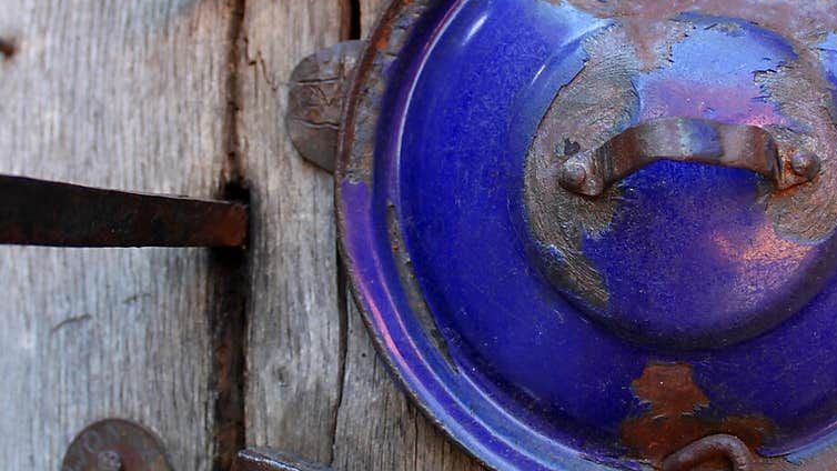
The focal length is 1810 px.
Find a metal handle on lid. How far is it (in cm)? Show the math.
Location: (691, 150)
Edges: (564, 162), (810, 150)
Span in the image = sqrt((810 - 564)**2 + (162 - 150)**2) = 246 px
Actual span ~ 6.2 cm
Depth = focal length * actual span / span in the image = 1810 * 6.2 / 246 = 45.6 cm
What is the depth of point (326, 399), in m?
0.528
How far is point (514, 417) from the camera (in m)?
0.508
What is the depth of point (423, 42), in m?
0.525
